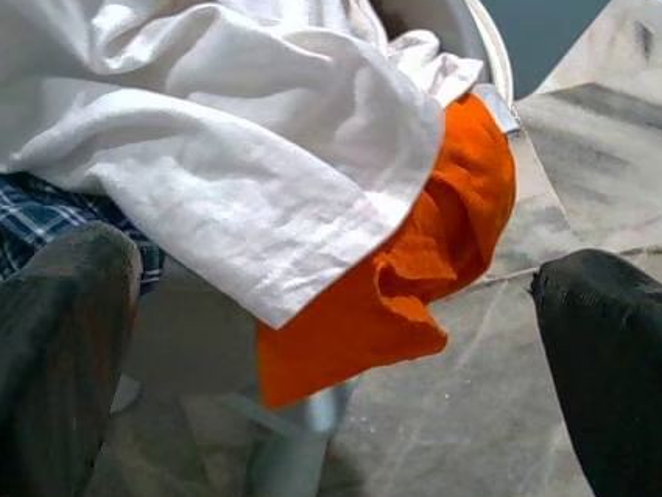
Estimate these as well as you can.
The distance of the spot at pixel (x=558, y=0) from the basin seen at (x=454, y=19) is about 119 mm.
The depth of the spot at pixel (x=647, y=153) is 1214 mm.
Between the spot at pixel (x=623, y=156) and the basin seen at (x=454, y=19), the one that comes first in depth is the basin seen at (x=454, y=19).
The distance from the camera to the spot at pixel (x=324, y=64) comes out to 252 mm.
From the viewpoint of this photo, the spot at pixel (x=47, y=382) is 65 mm away.
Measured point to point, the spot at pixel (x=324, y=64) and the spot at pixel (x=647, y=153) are 1133 mm apart.
